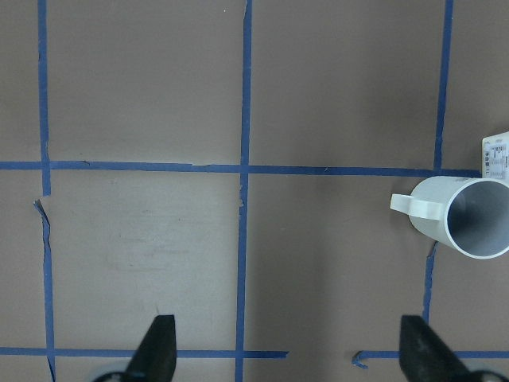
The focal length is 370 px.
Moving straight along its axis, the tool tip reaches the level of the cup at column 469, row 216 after 285 mm.
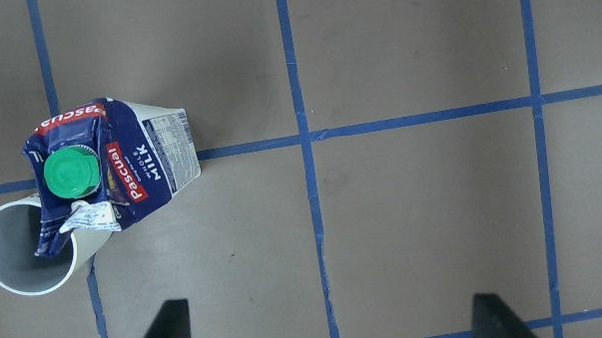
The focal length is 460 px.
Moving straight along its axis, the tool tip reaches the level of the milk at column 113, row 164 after 147 mm.
